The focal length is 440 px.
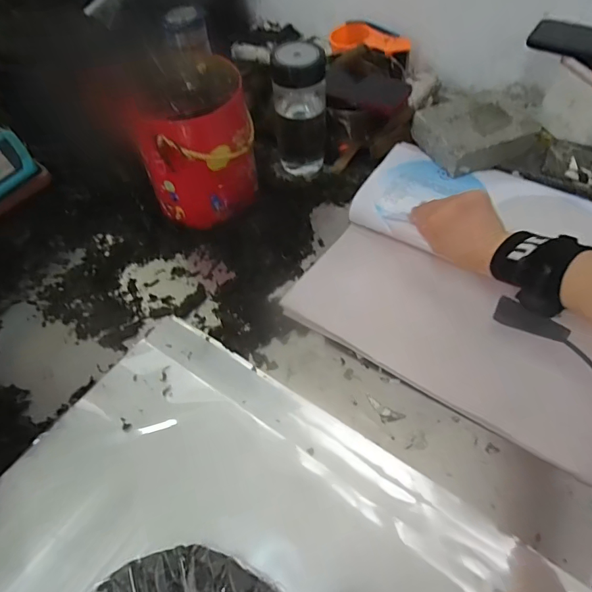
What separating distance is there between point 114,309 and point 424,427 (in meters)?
0.417

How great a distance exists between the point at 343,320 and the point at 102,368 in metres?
0.303

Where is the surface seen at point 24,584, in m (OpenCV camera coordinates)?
(-0.243, 0.258, 0.391)

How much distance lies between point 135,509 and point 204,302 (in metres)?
0.258

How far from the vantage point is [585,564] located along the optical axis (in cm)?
39.5

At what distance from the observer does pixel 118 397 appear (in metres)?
0.483

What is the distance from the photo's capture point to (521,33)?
0.719 m

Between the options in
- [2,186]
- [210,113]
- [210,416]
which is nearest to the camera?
[210,416]

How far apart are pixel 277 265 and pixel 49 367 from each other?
318mm

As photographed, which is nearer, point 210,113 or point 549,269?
point 549,269

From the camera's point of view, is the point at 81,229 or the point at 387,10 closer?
the point at 81,229

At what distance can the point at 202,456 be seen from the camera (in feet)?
1.484

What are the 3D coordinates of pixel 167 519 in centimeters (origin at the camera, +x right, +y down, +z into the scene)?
(-12.5, 21.8, 42.6)

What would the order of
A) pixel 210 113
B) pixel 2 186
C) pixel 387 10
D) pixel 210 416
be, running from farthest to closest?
pixel 387 10, pixel 2 186, pixel 210 113, pixel 210 416

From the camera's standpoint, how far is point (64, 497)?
1.418ft

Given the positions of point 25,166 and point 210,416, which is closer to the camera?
point 210,416

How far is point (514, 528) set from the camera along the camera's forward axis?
1.362 ft

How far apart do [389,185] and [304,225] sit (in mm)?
136

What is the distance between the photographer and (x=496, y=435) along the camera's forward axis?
1.533 ft

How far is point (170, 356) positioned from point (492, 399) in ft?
1.209

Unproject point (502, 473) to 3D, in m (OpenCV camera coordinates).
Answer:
(0.209, 0.180, 0.445)

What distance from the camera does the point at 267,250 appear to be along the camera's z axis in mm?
627

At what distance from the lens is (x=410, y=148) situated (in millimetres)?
668
